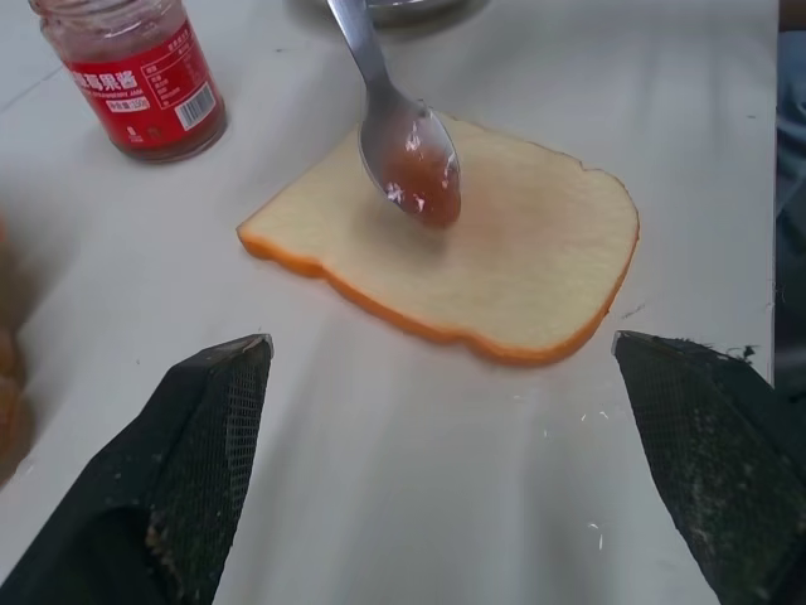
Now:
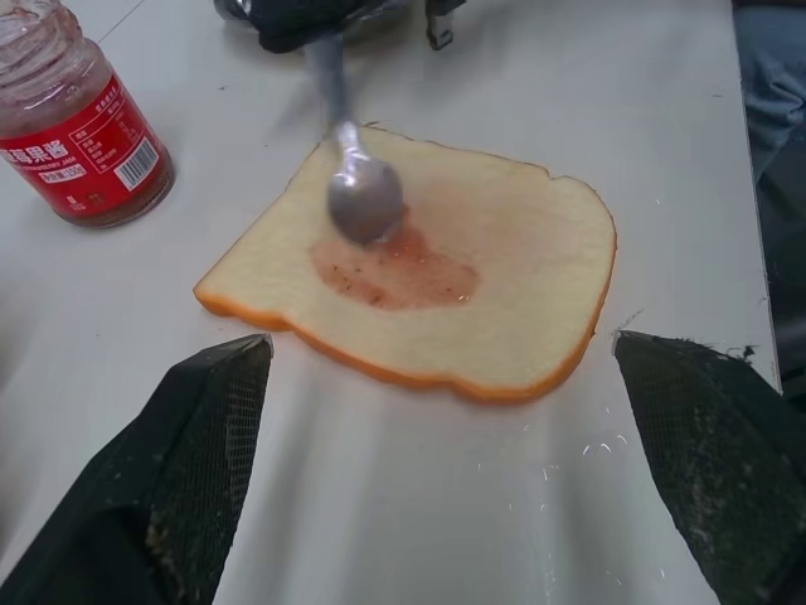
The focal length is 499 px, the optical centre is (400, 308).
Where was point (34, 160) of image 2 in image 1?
[105, 88]
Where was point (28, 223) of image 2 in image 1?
[82, 151]
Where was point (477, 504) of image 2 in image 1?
[481, 449]
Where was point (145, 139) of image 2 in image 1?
[206, 84]
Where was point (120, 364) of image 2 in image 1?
[159, 287]
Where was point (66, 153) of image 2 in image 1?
[135, 84]
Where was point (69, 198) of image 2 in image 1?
[130, 129]
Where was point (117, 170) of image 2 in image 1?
[178, 109]
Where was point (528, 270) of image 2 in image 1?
[553, 248]
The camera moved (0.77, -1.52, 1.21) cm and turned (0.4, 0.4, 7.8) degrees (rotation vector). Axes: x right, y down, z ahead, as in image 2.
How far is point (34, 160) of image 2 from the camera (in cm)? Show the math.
Same point in image 1: (105, 88)
Lens distortion: small
Without the rotation = (105, 88) rotated by (-0.4, -0.4, -7.8) degrees = (74, 134)
Disparity in x = 74 - 34 = 40 px
Pixels from centre = 74 - 400 = -326 px
Depth = (focal length * move right - pixels from centre * move ahead) / disparity = (499 * 0.77 - (-326) * 1.21) / 40 = (384.23 - (-394.46)) / 40 = 778.69 / 40 = 19.5 cm
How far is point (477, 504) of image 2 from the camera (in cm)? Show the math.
Same point in image 1: (481, 449)
Lens distortion: small
Without the rotation = (481, 449) rotated by (-0.4, -0.4, -7.8) degrees = (496, 441)
Disparity in y = 441 - 504 = -63 px
Pixels from centre = 441 - 308 = 133 px
Depth = (focal length * move down - pixels from centre * move ahead) / disparity = (499 * (-1.52) - 133 * 1.21) / (-63) = (-758.48 - 160.93) / (-63) = -919.41 / (-63) = 14.6 cm
